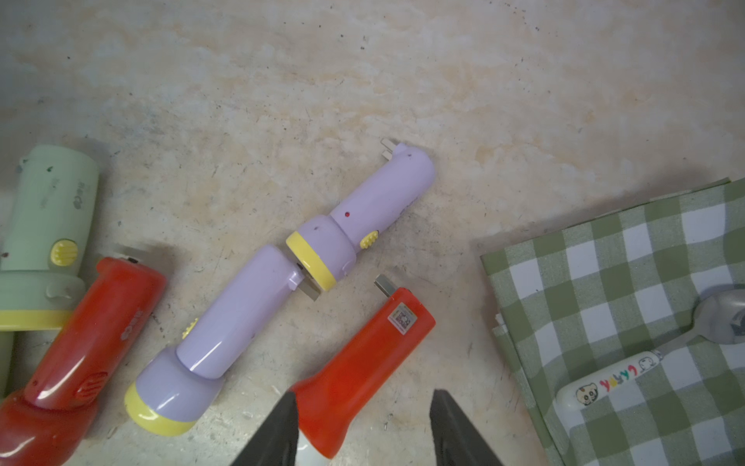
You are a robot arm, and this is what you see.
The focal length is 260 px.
the lone red flashlight @ x=362, y=363 z distance from camera = 16.8 centimetres
the checked cloth @ x=624, y=262 lateral side vs the fingertips = Right
forward gripper travel left to the checked cloth @ x=624, y=262 = 10.8 centimetres
the lone red flashlight @ x=362, y=363 offset from gripper (L/R) = 0.4 centimetres to the left
